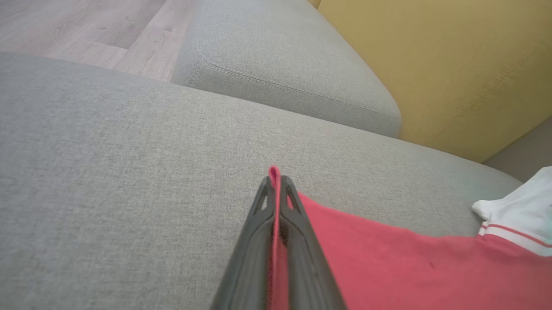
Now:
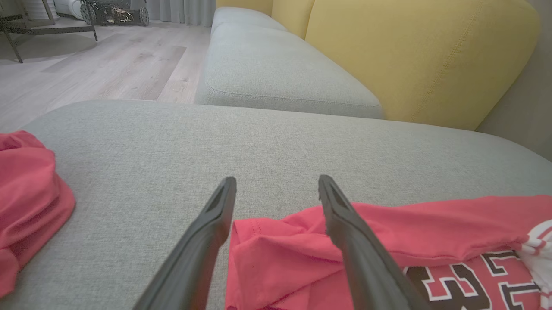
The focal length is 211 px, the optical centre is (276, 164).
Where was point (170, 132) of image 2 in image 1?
[115, 152]
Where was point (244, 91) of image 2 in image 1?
[245, 70]
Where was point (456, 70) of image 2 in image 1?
[499, 98]
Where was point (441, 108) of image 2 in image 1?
[466, 135]
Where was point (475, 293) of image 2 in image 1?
out of view
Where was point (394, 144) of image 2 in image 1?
[445, 201]
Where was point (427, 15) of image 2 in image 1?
[483, 21]
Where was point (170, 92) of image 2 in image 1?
[147, 41]
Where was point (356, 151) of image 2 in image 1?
[409, 216]
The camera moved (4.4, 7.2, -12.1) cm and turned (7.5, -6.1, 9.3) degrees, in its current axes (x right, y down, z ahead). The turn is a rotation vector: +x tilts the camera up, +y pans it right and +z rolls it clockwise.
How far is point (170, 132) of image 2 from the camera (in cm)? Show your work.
Match in image 1: (115, 152)
Lens distortion: small
Corrected for the turn = (115, 152) rotated by (-7.5, 6.1, -9.3) degrees = (149, 202)
Shift in y = 202 - 132 = 70 px
Pixels from centre = 202 - 164 = 38 px
Depth = (focal length * move down - pixels from centre * move ahead) / shift = (211 * 7.2 - 38 * (-12.1)) / 70 = (1519.2 - (-459.8)) / 70 = 1979 / 70 = 28.3 cm
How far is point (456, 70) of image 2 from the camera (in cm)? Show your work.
Match in image 1: (499, 98)
Lens distortion: too large to triangulate
Estimated depth ~ 53.3 cm
